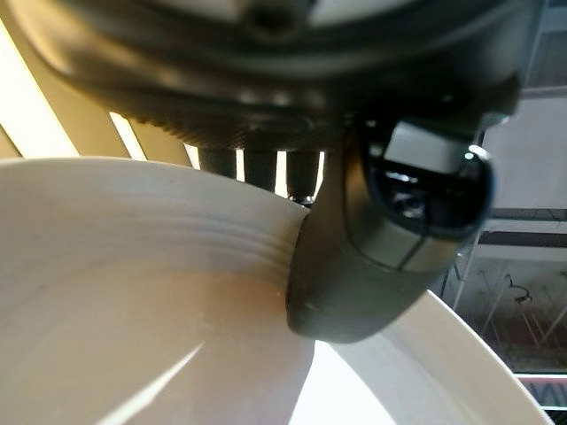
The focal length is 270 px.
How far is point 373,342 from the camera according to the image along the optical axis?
91 mm

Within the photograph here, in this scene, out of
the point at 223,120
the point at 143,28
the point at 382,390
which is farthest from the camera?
the point at 382,390

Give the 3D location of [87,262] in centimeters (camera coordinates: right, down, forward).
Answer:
(-6.0, 1.1, 7.8)

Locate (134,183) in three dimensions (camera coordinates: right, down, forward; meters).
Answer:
(-0.045, -0.012, 0.076)

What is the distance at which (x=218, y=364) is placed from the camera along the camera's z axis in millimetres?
85

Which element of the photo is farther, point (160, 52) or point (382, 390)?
point (382, 390)

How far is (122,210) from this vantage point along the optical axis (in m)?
0.077

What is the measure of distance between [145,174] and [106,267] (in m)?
0.031

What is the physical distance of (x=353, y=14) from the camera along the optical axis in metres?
0.036

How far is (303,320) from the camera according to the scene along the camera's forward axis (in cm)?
7.6

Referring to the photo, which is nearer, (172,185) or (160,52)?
(160,52)

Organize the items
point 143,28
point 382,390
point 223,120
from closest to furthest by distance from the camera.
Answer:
point 143,28, point 223,120, point 382,390

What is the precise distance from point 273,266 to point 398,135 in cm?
5.6

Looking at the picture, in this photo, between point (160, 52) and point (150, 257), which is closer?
point (160, 52)

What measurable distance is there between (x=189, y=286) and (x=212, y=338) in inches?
0.72

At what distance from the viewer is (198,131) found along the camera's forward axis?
6.9 cm

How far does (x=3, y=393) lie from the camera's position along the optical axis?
0.065 metres

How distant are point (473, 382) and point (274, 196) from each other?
8.5 centimetres

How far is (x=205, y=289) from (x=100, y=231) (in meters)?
0.035

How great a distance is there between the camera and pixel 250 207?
83 millimetres

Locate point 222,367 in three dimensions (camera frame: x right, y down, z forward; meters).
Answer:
(-0.023, 0.045, 0.085)

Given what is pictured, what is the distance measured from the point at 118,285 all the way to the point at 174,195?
0.109 ft

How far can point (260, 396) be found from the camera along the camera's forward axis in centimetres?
8.4
